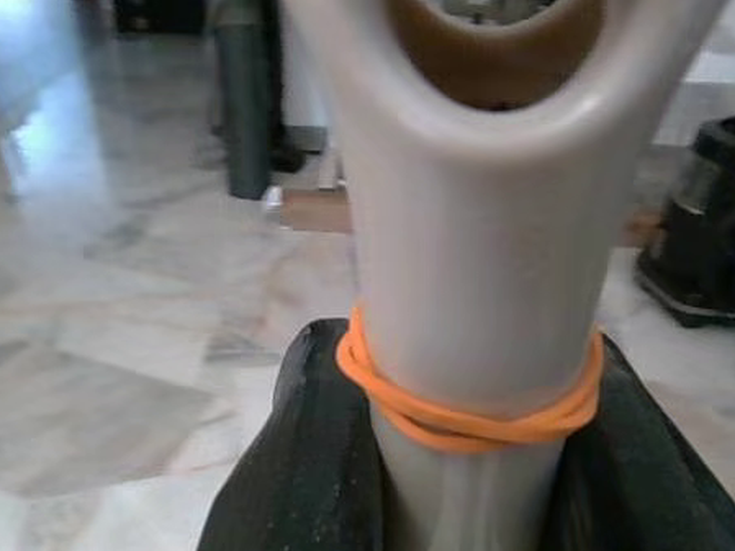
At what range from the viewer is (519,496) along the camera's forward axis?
2.67 inches

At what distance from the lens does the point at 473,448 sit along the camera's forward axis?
0.062m

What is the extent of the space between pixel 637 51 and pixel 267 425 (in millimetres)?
58

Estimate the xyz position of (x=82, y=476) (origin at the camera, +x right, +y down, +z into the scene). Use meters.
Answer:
(-0.434, 0.308, 1.025)

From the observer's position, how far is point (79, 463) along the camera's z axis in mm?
1048

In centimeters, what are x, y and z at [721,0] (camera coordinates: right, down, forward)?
(3.4, -2.6, 6.3)

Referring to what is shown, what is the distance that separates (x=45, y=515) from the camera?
37.92 inches

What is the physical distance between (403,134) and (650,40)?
0.023 metres

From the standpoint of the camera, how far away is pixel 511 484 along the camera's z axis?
0.217ft

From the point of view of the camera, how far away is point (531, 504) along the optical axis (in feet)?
0.229

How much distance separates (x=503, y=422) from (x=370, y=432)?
1.6 centimetres

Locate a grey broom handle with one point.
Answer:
(473,324)

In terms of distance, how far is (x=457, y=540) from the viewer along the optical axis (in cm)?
7.1

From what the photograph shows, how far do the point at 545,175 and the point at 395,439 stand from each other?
2.9 cm

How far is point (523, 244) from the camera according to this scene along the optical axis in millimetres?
62
